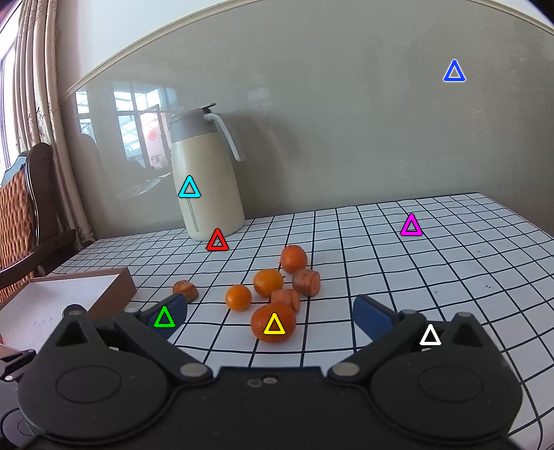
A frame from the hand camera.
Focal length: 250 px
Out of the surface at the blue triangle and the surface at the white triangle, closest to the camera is the surface at the white triangle.
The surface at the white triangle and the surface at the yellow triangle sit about 16 centimeters from each other.
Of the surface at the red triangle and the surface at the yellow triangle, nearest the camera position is the surface at the yellow triangle.
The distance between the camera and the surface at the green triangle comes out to 10 centimeters.
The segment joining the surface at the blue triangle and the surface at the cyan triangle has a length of 68 centimeters.
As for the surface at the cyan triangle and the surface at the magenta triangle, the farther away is the surface at the cyan triangle.
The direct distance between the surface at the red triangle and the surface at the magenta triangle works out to 38 centimeters.
